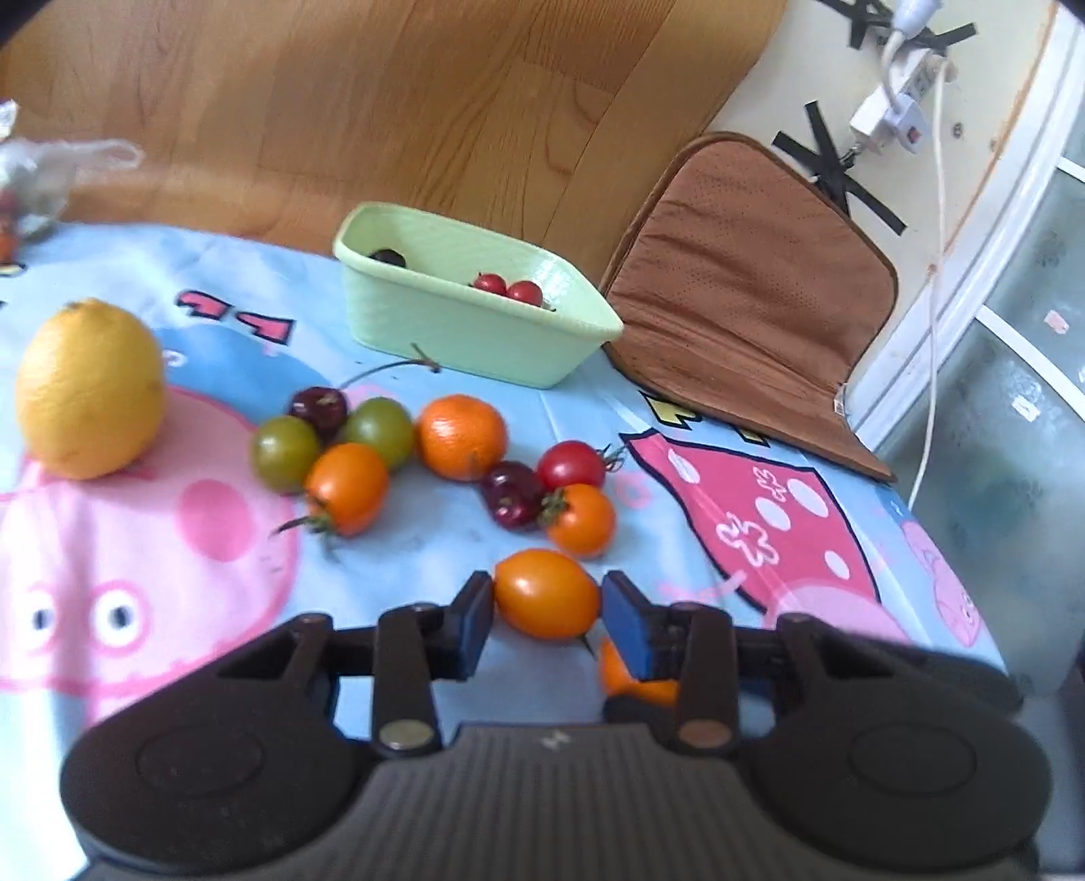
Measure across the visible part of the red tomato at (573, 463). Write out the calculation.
Actual size ≈ 3.0 cm
Opposite edges: (536, 465), (605, 463)
Size in pixels = sqrt((605 - 536)^2 + (465 - 463)^2) = 69 px
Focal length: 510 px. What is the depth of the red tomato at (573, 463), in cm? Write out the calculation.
Distance from the camera = focal length * actual size / size in pixels = 510 * 3.0 / 69 = 22.2 cm
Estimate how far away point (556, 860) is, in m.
0.039
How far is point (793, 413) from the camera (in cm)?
47.7
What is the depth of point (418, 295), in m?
0.231
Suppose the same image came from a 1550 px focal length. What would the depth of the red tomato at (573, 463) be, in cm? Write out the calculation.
Distance from the camera = focal length * actual size / size in pixels = 1550 * 3.0 / 69 = 67.4 cm
